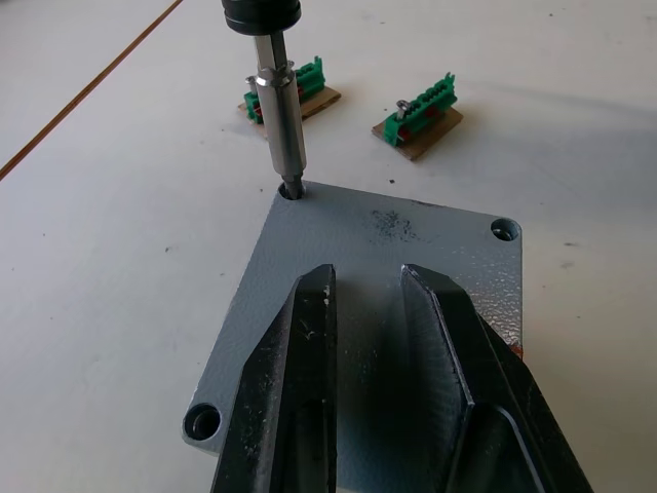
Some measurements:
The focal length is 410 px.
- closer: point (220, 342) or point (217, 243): point (220, 342)
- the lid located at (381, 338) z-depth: 9.4 centimeters
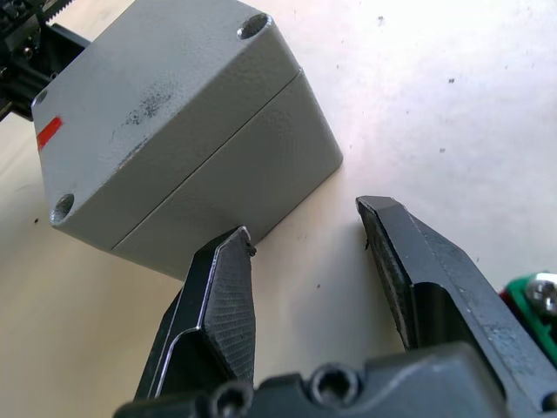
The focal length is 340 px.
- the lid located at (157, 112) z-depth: 8.1 centimeters
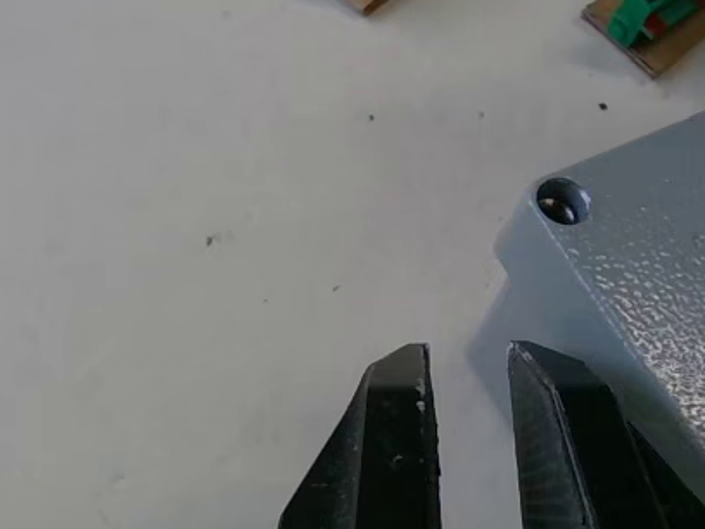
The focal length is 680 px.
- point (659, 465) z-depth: 7.0 centimeters
